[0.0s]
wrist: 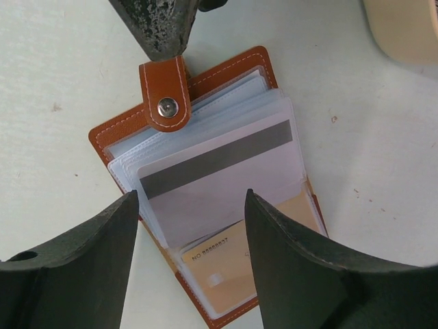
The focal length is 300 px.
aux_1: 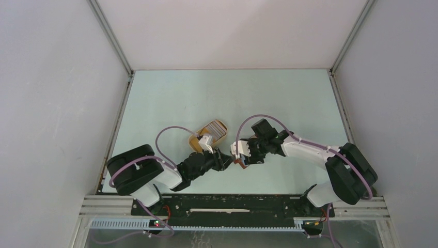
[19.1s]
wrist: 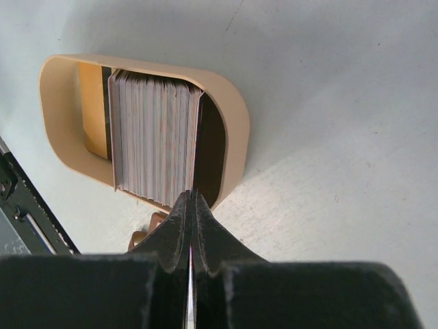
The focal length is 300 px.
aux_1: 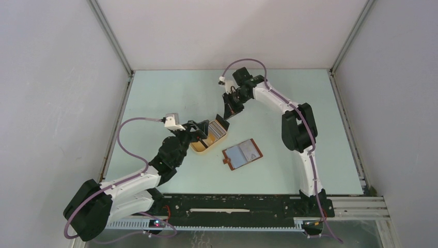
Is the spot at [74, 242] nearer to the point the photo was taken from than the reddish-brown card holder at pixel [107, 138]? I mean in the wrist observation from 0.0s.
yes
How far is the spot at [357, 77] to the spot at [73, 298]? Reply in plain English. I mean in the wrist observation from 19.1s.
The direct distance between the spot at [357, 77] and the spot at [73, 298] works out to 18.1 centimeters.
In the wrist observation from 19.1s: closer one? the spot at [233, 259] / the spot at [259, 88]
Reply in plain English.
Comparing how far the spot at [233, 259] and the spot at [259, 88] are from the camera, the nearer is the spot at [233, 259].
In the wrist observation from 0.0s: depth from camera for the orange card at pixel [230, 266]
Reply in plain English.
The orange card at pixel [230, 266] lies at roughly 18.6 centimeters from the camera.
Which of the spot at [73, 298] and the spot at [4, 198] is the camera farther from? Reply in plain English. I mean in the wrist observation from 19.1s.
For the spot at [73, 298] versus the spot at [4, 198], the deeper object is the spot at [4, 198].
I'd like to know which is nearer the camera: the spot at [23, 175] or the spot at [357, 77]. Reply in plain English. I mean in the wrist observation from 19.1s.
Between the spot at [23, 175] and the spot at [357, 77], the one more in the foreground is the spot at [357, 77].
